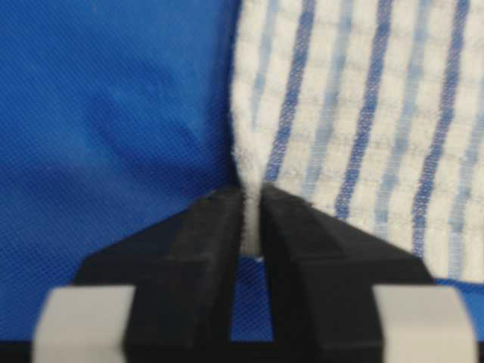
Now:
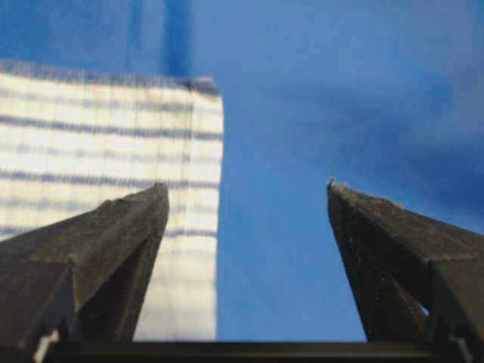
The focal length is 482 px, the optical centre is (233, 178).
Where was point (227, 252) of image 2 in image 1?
out of view
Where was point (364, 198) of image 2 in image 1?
on the gripper
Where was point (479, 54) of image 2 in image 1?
out of view
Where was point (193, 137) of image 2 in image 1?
out of view
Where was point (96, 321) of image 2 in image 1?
on the gripper
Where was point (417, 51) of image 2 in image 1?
out of view
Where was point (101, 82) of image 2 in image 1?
out of view
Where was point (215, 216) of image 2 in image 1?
out of view
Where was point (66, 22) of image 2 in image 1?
out of view
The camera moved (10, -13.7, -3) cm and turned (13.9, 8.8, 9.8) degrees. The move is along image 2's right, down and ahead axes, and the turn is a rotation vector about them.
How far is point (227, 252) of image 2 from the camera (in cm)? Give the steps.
In image 1: out of view, so can't triangulate
Depth ≈ 26.1 cm
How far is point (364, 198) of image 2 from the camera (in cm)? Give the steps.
In image 1: it moves with the camera, so can't triangulate
Depth ≈ 13.5 cm
